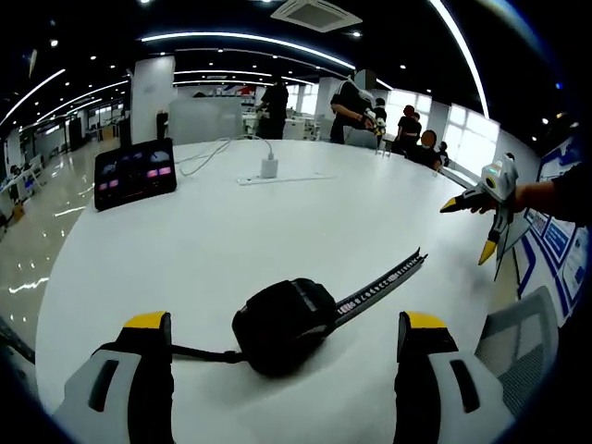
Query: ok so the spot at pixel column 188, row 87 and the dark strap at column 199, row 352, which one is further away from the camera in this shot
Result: the spot at pixel column 188, row 87
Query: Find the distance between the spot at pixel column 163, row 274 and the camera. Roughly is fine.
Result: approximately 22 cm
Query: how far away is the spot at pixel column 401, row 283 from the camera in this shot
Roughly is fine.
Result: approximately 27 cm
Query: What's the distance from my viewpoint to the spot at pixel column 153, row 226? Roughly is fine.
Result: approximately 30 cm
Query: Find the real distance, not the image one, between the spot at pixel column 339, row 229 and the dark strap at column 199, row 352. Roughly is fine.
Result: approximately 31 cm
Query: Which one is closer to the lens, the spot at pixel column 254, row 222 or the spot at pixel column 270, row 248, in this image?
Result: the spot at pixel column 270, row 248
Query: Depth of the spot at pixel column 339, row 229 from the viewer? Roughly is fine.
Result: approximately 37 cm
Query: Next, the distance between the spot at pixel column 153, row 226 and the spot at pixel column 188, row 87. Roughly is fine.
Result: approximately 677 cm
